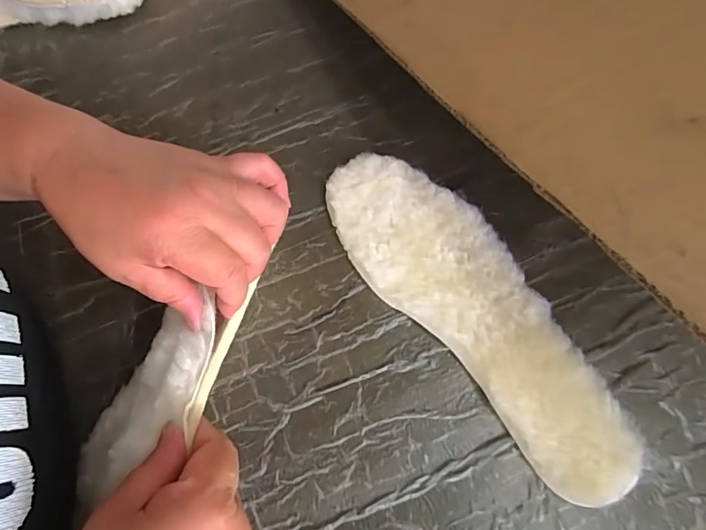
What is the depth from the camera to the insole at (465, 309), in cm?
32.4
